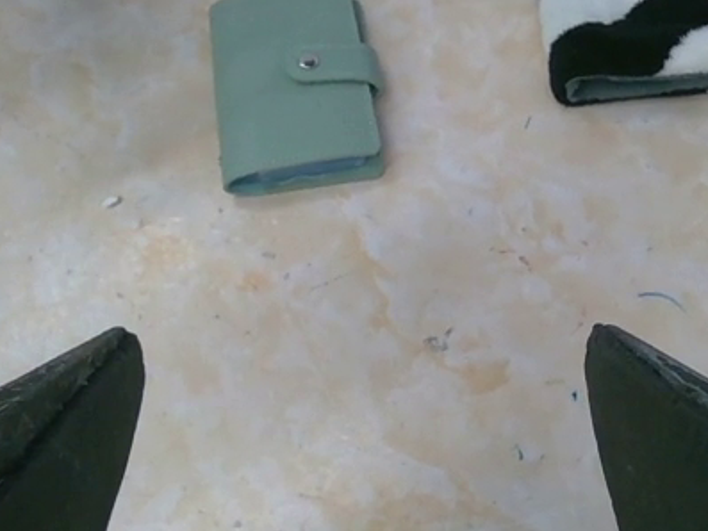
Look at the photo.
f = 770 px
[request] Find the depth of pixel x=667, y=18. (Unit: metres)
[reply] About 0.354 m.
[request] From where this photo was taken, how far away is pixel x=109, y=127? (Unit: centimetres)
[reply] I'd estimate 39.5 cm.
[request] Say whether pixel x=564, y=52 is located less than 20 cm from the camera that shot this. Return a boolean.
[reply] False
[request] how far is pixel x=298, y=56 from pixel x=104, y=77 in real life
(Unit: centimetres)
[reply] Roughly 10.9 cm in a straight line.
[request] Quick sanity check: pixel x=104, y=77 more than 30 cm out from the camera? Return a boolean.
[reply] True
